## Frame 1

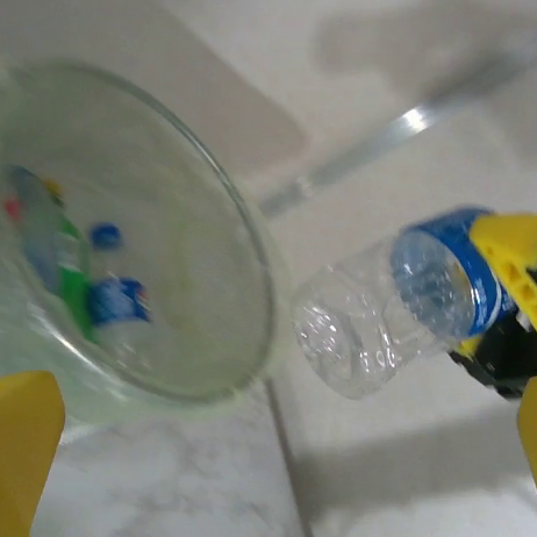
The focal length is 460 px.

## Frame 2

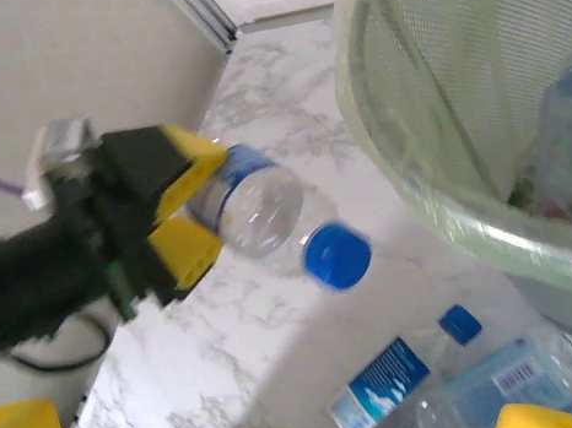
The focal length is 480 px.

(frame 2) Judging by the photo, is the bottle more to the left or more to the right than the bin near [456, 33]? left
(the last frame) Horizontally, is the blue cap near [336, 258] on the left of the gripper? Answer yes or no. no
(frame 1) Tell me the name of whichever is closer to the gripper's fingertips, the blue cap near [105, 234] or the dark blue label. the dark blue label
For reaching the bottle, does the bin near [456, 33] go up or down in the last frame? down
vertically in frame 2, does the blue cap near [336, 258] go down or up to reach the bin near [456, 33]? up
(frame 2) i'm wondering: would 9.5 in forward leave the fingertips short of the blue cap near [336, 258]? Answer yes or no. no
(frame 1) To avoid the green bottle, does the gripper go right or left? right
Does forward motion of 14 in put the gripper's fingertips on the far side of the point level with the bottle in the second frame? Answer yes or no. yes
